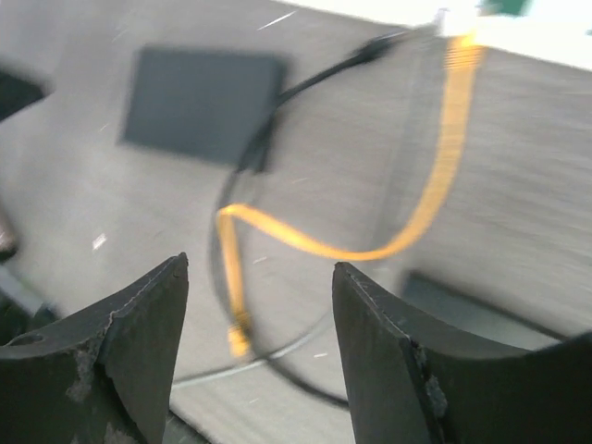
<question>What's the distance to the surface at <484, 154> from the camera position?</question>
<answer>It's 293 millimeters away.</answer>
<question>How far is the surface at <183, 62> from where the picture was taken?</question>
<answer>361 millimeters, roughly.</answer>
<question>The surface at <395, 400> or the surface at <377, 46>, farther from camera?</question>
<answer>The farther one is the surface at <377, 46>.</answer>
